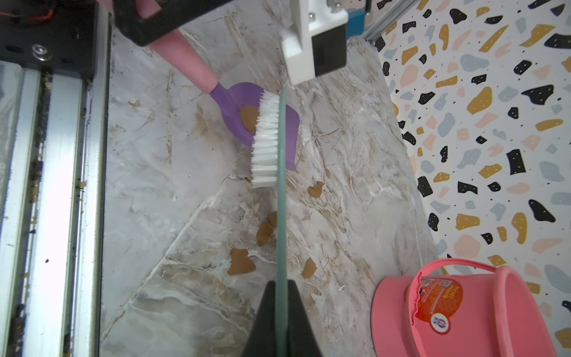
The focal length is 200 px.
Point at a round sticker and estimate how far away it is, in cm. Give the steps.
Position in the image: (438, 300)
Endpoints: (435, 331), (444, 278)
Span in the image = sqrt((444 - 435)^2 + (331 - 278)^2) = 54 px
Actual span: about 7.2 cm
Distance from the camera = focal length * actual span / span in the image = 200 * 7.2 / 54 = 26.7 cm
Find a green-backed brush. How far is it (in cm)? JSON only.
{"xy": [265, 139], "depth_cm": 12.2}
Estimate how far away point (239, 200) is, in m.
0.277
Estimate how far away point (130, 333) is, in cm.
18.5
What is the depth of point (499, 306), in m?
0.222
